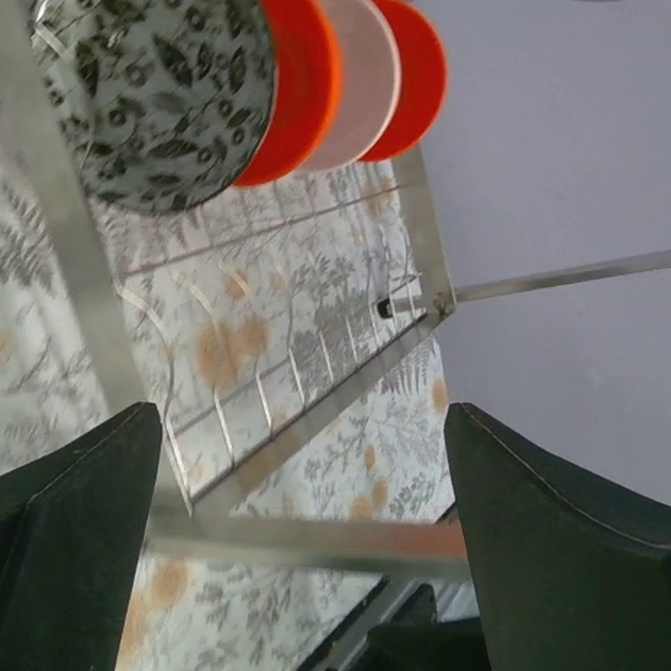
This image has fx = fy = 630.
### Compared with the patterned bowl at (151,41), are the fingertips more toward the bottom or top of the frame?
The fingertips are closer to the bottom edge than the patterned bowl at (151,41).

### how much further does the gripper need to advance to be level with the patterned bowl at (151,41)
21.7 centimetres more.

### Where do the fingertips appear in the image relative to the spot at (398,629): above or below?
In the image, the fingertips are above the spot at (398,629).

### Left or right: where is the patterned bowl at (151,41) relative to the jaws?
Left, judging by the image.

